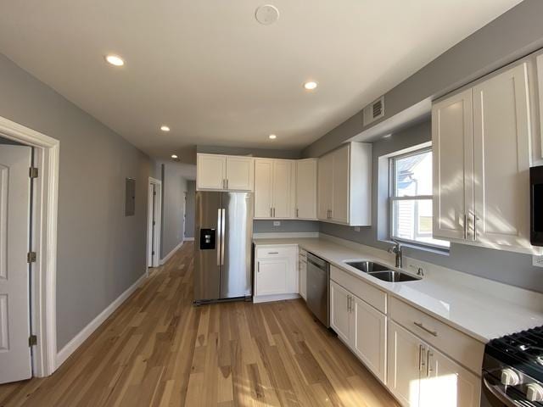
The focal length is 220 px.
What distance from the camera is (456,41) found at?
4.68 ft

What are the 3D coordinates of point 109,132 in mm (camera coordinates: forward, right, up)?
(3086, -2228, 977)

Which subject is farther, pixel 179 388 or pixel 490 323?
pixel 179 388

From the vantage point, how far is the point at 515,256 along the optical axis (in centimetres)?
147

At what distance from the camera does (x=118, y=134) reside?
3.34 meters

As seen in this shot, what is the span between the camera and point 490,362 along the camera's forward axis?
1.01 m

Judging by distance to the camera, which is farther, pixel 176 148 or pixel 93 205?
pixel 176 148

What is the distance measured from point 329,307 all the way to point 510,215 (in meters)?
1.93

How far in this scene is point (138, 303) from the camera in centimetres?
348

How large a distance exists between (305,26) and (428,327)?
6.48 ft

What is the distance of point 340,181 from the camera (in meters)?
3.10

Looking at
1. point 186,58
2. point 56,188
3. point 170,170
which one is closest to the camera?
point 186,58

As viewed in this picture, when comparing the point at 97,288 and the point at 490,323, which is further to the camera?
the point at 97,288

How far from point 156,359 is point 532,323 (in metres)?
2.87

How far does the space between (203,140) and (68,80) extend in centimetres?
185

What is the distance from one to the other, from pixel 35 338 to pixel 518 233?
11.8 ft

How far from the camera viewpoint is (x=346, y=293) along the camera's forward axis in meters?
2.31

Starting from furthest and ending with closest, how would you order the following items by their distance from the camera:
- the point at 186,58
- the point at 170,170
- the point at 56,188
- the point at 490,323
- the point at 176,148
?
the point at 170,170
the point at 176,148
the point at 56,188
the point at 186,58
the point at 490,323

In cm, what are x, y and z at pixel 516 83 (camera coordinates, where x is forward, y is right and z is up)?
(119, 131, 64)

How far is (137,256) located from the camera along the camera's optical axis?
13.6ft

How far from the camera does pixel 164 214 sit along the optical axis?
570cm

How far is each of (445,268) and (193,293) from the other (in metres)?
3.55

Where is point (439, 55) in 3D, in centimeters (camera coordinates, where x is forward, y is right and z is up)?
(156, 117, 103)
